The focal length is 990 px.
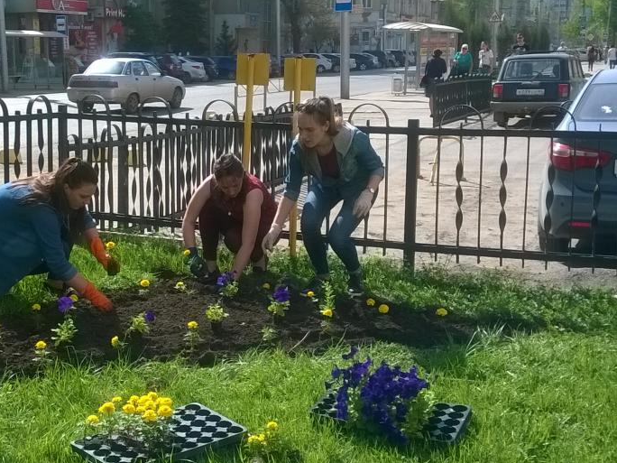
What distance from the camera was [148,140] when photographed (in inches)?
321

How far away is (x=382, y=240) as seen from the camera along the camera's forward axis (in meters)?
7.45

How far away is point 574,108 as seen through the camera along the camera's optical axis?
874 centimetres

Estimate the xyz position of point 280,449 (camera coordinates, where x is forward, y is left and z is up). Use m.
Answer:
(3.76, 0.11, -0.82)

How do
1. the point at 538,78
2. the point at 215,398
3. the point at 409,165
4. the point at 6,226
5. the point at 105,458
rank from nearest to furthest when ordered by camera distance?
the point at 105,458, the point at 215,398, the point at 6,226, the point at 409,165, the point at 538,78

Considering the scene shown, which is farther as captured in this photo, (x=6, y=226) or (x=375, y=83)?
(x=375, y=83)

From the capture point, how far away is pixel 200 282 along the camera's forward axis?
20.9 feet

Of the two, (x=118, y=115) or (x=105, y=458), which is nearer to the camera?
(x=105, y=458)

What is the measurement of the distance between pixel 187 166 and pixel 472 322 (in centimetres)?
354

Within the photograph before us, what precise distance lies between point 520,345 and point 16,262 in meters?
2.83

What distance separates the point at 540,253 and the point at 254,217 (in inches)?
81.5

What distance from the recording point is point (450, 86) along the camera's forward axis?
22236mm

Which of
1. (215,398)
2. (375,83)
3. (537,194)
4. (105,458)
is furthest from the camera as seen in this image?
(375,83)

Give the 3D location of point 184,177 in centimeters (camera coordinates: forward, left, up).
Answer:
(865, 109, 48)

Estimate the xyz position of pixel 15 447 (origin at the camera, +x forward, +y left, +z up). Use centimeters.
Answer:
(378, 114, -84)

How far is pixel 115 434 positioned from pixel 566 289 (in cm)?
387

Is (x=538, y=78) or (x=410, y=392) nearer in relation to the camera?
(x=410, y=392)

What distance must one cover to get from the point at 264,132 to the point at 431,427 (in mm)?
5527

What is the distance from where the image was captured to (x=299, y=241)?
7984mm

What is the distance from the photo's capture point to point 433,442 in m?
3.92

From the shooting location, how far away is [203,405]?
4220mm

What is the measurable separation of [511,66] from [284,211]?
16.8 meters

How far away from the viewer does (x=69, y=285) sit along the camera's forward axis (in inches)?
225
